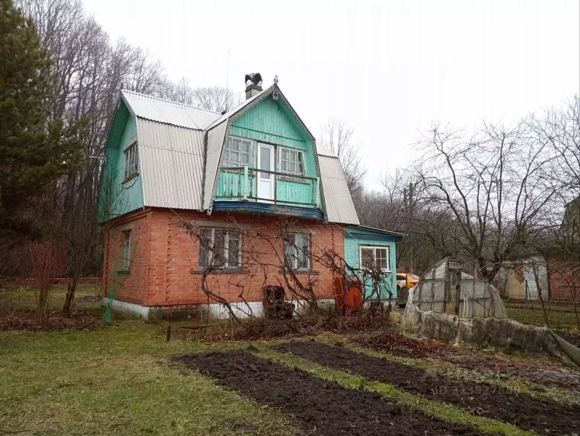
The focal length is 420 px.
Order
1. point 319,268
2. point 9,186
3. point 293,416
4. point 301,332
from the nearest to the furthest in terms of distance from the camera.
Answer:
point 293,416
point 301,332
point 9,186
point 319,268

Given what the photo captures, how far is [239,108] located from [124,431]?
10.2m

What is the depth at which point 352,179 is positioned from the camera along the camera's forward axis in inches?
1289

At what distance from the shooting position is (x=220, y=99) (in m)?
37.8

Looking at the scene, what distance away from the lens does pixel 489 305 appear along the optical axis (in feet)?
33.7

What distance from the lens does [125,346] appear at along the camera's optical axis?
7.85 metres

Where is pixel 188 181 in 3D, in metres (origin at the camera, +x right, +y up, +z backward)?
(-2.89, 1.04, -11.89)

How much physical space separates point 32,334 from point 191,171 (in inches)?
223

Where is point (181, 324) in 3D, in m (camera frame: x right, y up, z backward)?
(-2.79, -2.74, -10.71)

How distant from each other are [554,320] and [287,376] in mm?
9883

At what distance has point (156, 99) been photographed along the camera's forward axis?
14.7 m

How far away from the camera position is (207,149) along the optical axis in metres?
12.8

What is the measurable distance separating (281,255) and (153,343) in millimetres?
5866

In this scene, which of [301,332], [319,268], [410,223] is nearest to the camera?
[301,332]

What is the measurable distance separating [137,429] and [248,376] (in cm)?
195

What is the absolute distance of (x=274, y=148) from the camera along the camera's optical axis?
44.5 feet

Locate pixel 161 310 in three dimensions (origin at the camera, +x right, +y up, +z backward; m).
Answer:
(-3.34, -2.41, -10.87)

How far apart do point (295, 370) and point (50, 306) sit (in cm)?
1115

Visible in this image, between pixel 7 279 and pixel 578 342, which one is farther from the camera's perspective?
pixel 7 279

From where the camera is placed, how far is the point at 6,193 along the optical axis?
11234mm

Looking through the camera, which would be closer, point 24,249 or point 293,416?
point 293,416

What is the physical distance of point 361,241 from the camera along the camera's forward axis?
15.5 metres

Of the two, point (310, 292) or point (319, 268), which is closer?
point (310, 292)
